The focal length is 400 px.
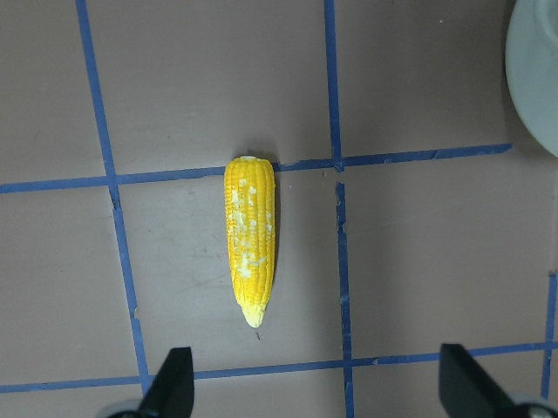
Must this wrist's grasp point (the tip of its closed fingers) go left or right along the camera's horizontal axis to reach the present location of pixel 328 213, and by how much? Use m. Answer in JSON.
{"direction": "right", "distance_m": 0.038}

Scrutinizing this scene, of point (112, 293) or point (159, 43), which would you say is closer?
point (159, 43)

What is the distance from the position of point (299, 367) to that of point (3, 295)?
34.9cm

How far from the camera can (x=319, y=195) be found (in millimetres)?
438

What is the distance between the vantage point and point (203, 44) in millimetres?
401

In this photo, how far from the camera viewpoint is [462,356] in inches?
5.22

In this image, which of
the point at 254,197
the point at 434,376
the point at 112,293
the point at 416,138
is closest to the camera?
the point at 254,197

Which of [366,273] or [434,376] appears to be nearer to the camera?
[366,273]

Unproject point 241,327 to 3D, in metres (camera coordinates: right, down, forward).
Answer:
(-0.048, 0.140, 0.472)

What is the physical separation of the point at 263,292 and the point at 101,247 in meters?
0.186

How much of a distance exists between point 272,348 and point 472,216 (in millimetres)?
275

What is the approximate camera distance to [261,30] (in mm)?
399

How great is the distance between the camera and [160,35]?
1.304 feet

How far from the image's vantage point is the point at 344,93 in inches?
16.31

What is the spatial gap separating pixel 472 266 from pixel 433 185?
0.107 m

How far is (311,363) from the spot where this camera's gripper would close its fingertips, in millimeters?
348

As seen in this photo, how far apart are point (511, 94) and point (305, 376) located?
15.14 inches

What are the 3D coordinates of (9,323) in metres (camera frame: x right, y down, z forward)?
(-0.315, 0.133, 0.462)

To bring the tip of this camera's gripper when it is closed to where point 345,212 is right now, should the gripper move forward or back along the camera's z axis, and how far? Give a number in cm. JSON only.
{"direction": "forward", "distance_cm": 28.3}

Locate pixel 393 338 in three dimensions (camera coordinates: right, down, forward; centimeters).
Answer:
(13.1, 15.4, 47.7)

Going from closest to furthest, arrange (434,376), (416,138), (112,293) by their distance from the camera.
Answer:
(416,138) < (112,293) < (434,376)

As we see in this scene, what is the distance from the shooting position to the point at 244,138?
0.423 meters

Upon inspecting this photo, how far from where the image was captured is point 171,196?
1.427 ft

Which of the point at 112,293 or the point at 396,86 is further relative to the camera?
the point at 112,293

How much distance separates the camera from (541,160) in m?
0.433

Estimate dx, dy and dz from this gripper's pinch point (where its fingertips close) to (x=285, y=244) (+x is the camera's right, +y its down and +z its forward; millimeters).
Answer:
(-9, -18, 290)

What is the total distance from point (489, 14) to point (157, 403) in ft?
1.475
